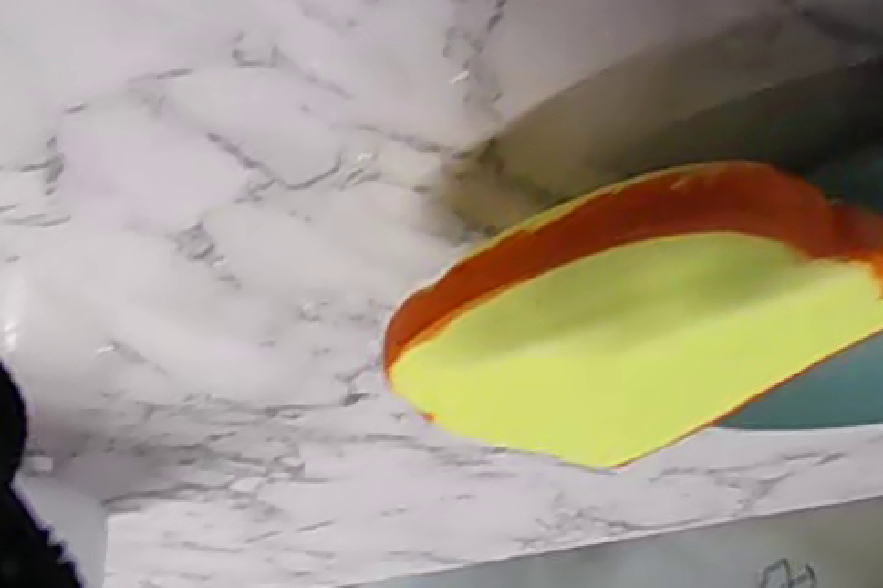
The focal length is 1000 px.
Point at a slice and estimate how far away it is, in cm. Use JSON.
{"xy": [639, 307], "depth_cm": 19.2}
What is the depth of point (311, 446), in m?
0.37
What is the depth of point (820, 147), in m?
0.21
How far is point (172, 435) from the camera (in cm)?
34.3
